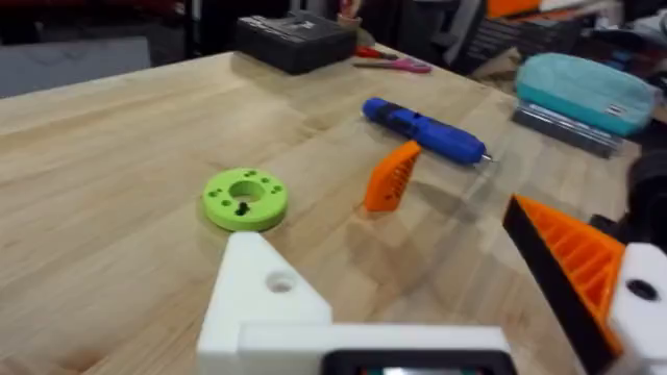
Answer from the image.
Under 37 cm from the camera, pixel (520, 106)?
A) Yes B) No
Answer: B) No
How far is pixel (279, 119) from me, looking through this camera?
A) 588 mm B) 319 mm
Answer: A) 588 mm
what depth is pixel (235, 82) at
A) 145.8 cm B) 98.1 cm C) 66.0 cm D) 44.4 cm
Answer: C) 66.0 cm
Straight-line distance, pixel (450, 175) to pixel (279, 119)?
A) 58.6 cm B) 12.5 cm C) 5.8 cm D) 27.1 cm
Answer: D) 27.1 cm
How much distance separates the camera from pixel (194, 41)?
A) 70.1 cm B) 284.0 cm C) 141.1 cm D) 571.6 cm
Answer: B) 284.0 cm
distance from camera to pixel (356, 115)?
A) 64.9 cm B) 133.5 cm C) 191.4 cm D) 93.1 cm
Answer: A) 64.9 cm
